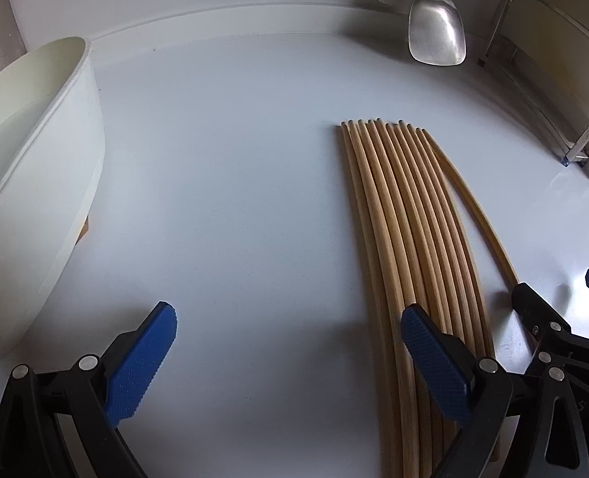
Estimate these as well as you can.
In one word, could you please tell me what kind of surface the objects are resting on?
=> Table
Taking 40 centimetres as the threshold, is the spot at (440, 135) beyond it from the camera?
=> Nope
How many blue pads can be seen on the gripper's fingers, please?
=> Two blue pads
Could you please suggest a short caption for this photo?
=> Gripper near a row of wooden sticks
